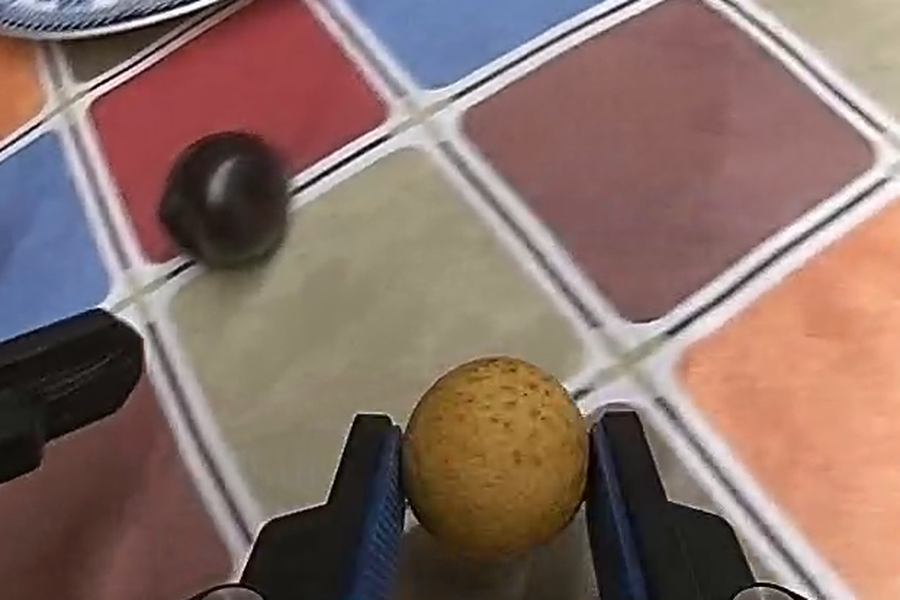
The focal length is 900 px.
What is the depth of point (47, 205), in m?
0.213
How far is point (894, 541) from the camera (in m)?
0.134
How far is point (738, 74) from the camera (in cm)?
19.6
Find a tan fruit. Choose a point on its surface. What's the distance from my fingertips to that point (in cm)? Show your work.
Where the fingertips would meet: at (501, 447), depth ≈ 12.9 cm
Tan fruit: at (497, 458), depth ≈ 10.8 cm
Ahead = object depth − fingertip depth = 10.8 − 12.9 = -2.1 cm
Right of the fingertips ≈ -0.1 cm
Down from the fingertips ≈ -0.5 cm
Straight-line distance = √(ahead² + right² + down²) = √((-2.1)² + (-0.1)² + (-0.5)²) = 2.2 cm
